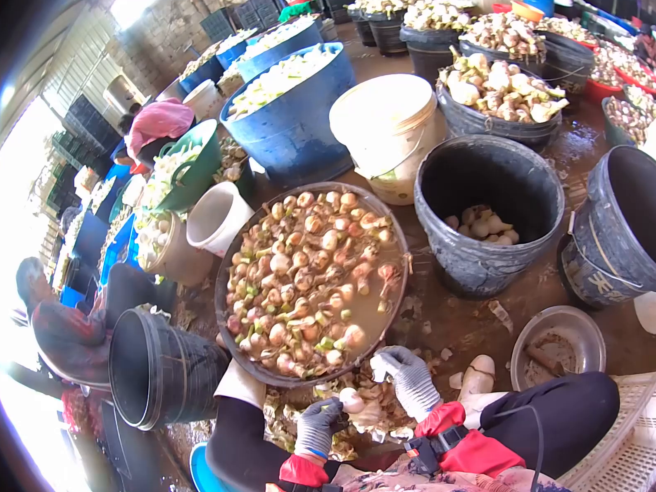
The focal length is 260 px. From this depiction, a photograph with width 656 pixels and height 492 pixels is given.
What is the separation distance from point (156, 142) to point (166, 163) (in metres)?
0.866

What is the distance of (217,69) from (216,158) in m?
2.338

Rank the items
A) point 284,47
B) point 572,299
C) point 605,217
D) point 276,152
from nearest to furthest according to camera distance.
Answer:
point 605,217 → point 572,299 → point 276,152 → point 284,47

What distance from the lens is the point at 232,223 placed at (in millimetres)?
849

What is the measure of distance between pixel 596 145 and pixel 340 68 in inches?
50.44

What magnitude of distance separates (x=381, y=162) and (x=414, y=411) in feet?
2.048

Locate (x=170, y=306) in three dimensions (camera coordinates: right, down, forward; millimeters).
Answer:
(-865, 313, 1166)

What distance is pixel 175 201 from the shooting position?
974mm

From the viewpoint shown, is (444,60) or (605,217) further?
(444,60)

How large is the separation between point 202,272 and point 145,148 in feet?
4.787

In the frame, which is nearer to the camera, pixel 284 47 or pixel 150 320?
pixel 150 320

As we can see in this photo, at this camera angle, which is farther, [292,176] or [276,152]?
[292,176]

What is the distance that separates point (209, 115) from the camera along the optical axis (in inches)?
72.26

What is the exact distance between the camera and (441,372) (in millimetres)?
598

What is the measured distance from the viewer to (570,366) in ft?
1.430

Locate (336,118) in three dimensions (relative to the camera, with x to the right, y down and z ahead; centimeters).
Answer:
(1.3, -37.8, 69.6)

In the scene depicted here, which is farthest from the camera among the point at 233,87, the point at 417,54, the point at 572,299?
the point at 233,87

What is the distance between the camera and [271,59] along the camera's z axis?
1145 mm

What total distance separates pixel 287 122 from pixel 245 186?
1.876 feet

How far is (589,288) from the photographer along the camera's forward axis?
40.2 centimetres

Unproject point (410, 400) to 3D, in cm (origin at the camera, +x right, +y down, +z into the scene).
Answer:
(12.4, 24.9, 34.0)

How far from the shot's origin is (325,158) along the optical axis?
96.8 cm

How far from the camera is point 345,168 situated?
1019 mm
